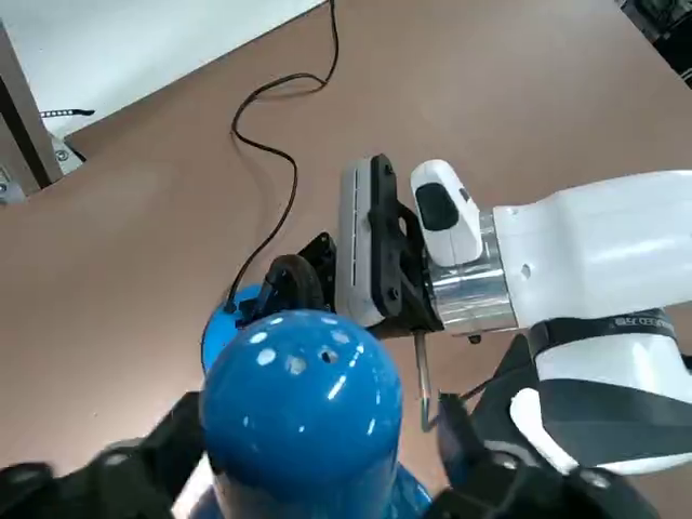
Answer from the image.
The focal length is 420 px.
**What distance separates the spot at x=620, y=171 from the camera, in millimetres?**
781 mm.

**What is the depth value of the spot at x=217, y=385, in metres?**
0.119 m.

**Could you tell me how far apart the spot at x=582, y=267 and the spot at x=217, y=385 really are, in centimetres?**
21.5 cm.

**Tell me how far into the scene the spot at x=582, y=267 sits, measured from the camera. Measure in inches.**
9.5 in.

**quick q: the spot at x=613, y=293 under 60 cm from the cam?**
Yes.

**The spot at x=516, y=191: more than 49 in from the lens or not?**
No.

